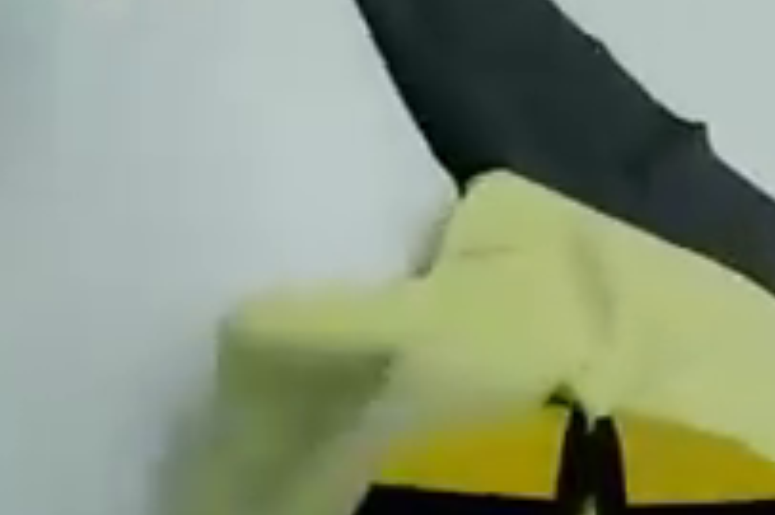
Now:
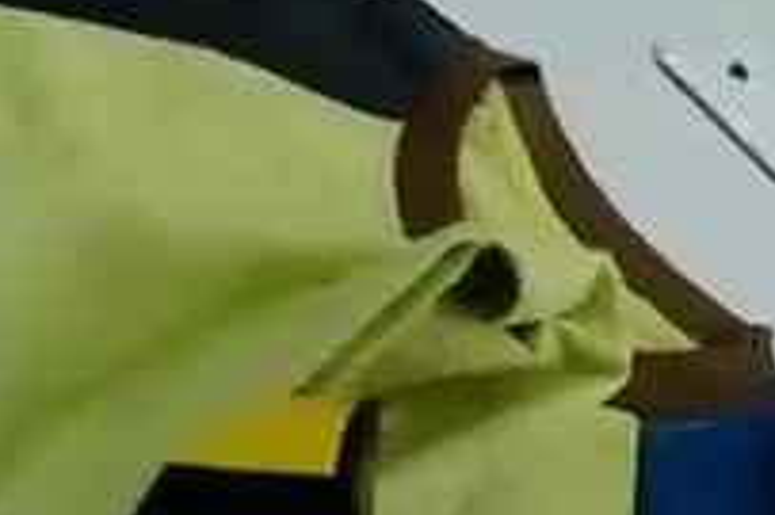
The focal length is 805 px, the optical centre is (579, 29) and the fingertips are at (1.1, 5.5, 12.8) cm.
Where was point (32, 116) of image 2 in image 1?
[609, 296]
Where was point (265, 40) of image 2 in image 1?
[750, 261]
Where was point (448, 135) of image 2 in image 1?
out of view
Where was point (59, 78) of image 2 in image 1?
[618, 268]
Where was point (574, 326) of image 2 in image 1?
out of view
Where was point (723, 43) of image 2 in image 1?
out of view
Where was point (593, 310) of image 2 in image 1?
out of view
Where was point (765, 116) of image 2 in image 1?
out of view
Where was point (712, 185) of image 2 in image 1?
out of view
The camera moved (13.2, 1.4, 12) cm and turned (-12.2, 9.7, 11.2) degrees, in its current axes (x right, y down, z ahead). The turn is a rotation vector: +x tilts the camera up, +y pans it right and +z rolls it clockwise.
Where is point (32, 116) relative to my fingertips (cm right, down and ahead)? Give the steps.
Same point in image 1: (609, 296)
Lens distortion: too large to triangulate
Depth: about 19.3 cm
Right of the camera: about -15.8 cm
Down from the camera: about 2.5 cm
Offset = (right, down, depth) - fingertips = (-15.8, 2.5, 19.3) - (1.1, 5.5, 12.8) = (-16.9, -3.0, 6.5) cm
Would the fingertips close on that exact spot? no
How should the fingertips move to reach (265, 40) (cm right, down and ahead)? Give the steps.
Same point in image 1: (750, 261)
Lens distortion: too large to triangulate
Depth: about 25.3 cm
Right of the camera: about -10.4 cm
Down from the camera: about 0.3 cm
Offset = (right, down, depth) - fingertips = (-10.4, 0.3, 25.3) - (1.1, 5.5, 12.8) = (-11.5, -5.2, 12.5) cm
Would the fingertips close on that exact spot? no
